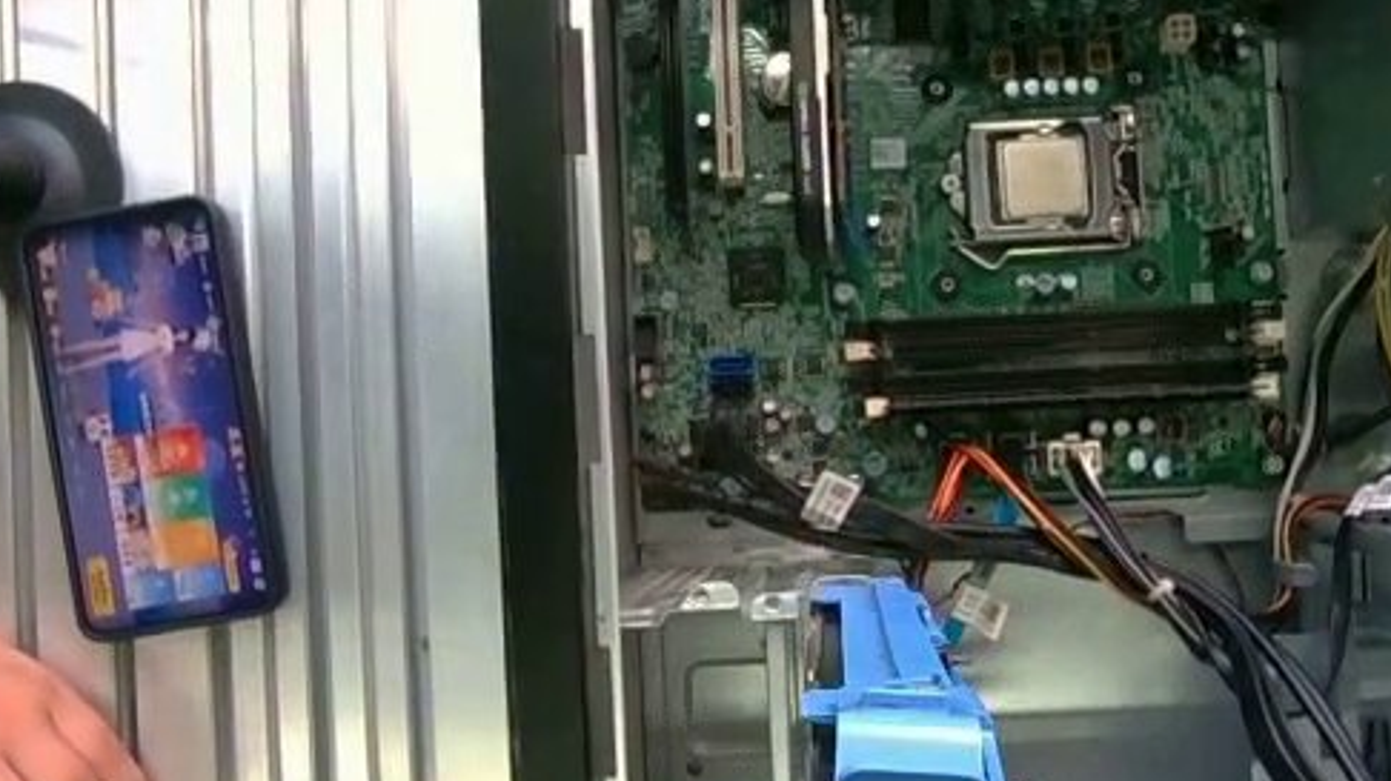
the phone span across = 8.3 centimetres
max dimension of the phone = 16.4 centimetres
